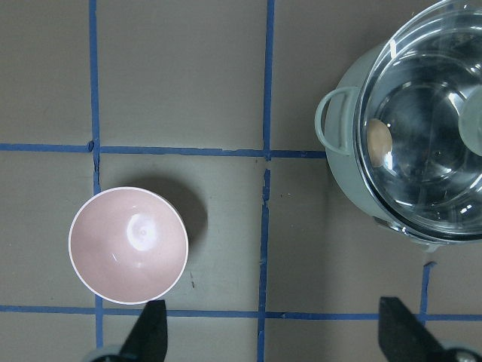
lateral move to align with the brown egg at (379, 137) (centimeters) ... 14.5 right
vertical aim offset for the brown egg at (379, 137), gripper frame (centimeters) ... 8.1 up
